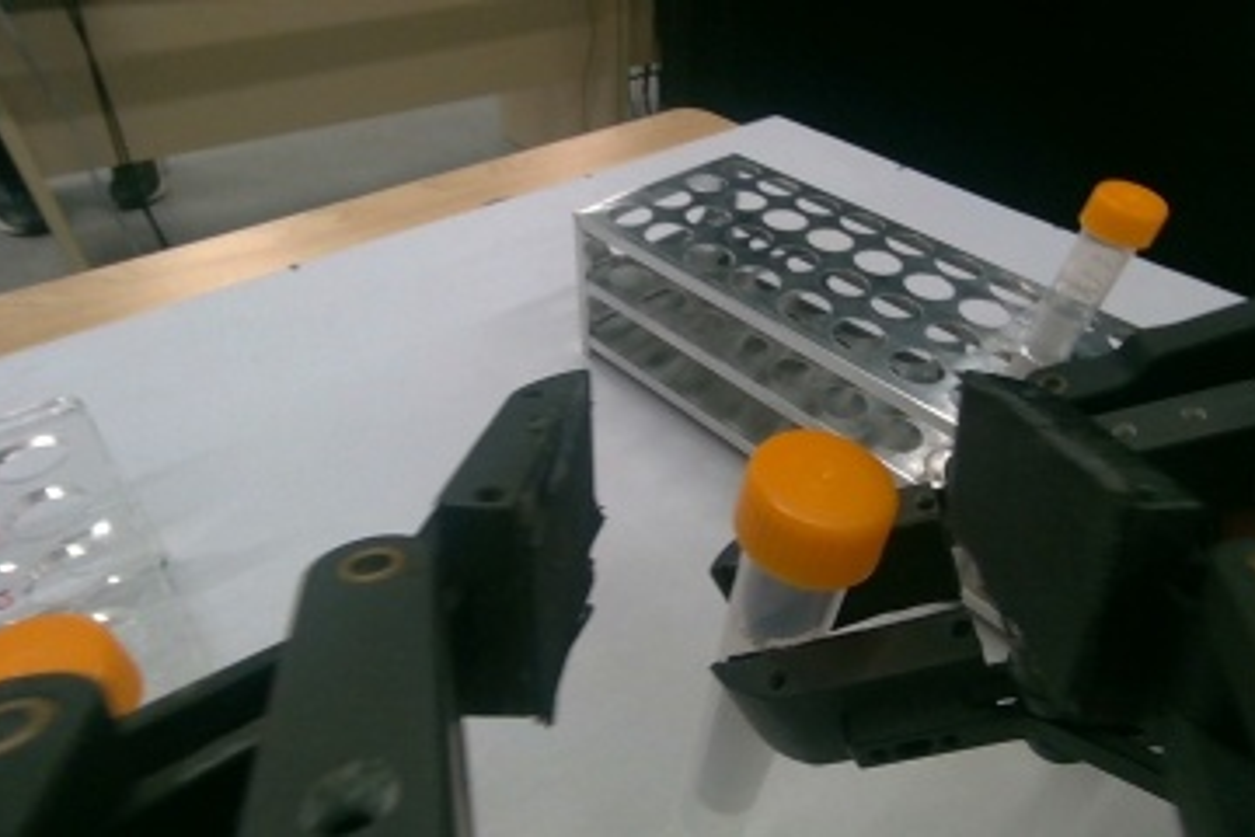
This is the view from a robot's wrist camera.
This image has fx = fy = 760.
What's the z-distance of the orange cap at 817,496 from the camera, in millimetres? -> 105 mm
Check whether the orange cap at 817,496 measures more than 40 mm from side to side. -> no
